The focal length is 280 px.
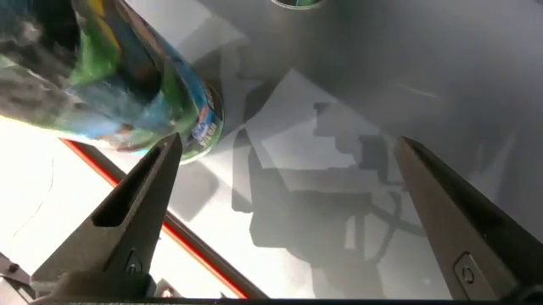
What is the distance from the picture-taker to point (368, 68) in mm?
231

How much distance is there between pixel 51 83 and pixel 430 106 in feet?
0.812

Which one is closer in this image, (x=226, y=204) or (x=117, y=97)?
(x=117, y=97)

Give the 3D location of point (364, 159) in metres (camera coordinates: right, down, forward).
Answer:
(0.075, 0.006, 0.221)

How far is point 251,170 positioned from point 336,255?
9.1cm

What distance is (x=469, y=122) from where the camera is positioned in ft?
0.745

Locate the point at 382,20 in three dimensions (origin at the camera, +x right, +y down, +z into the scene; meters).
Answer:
(0.097, -0.114, 0.237)

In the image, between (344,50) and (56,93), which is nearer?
(56,93)

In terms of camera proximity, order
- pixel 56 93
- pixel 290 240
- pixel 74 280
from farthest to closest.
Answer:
pixel 290 240
pixel 56 93
pixel 74 280

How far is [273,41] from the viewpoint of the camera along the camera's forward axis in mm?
235

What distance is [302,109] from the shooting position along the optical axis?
22.6cm

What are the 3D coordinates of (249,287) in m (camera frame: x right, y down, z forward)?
(-0.015, 0.100, 0.205)

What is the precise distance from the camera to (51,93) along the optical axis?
0.079 m

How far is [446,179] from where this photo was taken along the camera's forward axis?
0.310ft

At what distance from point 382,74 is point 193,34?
0.537 ft

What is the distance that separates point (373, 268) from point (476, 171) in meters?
0.114

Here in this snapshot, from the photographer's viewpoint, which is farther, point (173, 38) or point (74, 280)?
point (173, 38)

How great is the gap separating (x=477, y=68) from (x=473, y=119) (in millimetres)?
46

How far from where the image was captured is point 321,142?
22.3 cm

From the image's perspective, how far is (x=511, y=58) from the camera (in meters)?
0.236

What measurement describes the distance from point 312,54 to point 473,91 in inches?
5.48

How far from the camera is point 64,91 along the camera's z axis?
8.1cm

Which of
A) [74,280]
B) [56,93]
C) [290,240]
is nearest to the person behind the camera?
[74,280]
